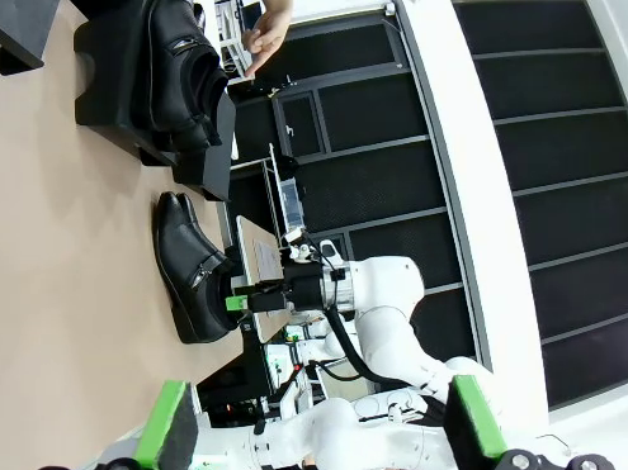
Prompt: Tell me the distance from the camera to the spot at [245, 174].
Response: 550.9 cm

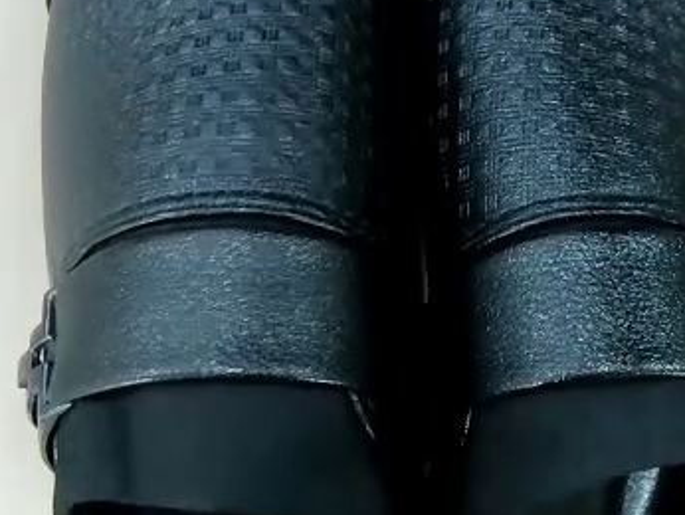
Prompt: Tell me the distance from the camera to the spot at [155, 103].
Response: 11.6 cm

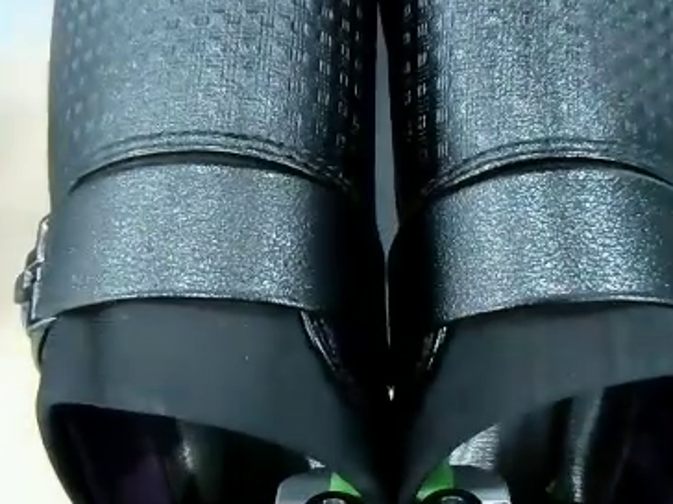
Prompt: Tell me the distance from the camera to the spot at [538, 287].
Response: 9.6 cm

